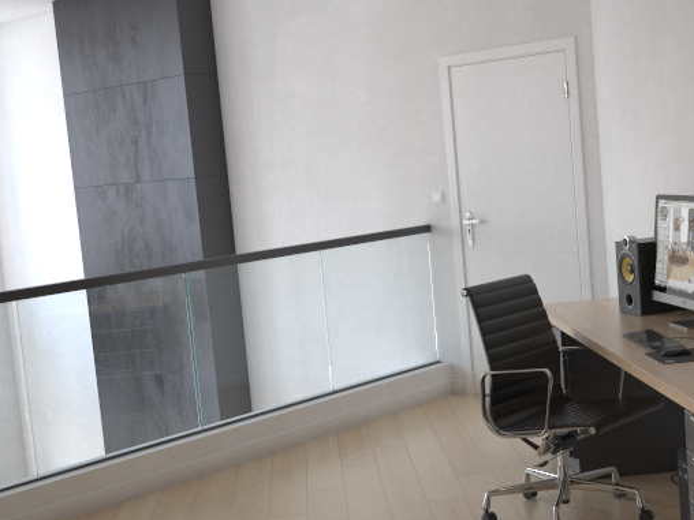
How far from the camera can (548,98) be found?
23.1 feet

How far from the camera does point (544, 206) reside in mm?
7149

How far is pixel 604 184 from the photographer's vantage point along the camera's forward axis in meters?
6.82

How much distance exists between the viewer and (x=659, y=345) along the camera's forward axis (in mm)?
4512

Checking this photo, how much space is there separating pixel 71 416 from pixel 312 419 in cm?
155

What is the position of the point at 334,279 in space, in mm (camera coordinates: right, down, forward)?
(-76, 113, 7120)

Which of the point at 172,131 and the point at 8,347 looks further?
the point at 172,131

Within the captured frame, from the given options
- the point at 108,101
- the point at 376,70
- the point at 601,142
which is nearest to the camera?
the point at 601,142

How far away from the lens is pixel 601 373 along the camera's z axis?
547cm

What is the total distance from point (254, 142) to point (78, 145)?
5.66 ft

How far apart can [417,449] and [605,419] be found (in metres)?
1.90

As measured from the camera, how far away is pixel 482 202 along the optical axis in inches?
293

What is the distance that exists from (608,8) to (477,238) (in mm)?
1711

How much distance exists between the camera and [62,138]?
1036 cm

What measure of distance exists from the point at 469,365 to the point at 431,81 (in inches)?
71.0

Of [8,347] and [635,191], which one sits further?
[635,191]

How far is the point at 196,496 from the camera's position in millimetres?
5859

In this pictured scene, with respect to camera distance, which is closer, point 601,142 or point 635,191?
point 635,191

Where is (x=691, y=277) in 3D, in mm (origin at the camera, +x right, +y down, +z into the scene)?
(1400, 72, 4901)

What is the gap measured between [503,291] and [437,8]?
2956 mm

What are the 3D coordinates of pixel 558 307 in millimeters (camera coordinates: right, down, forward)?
(1028, 233, 5883)

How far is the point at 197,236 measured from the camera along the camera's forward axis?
8823mm

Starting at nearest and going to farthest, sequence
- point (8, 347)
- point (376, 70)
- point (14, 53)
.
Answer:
point (8, 347)
point (376, 70)
point (14, 53)
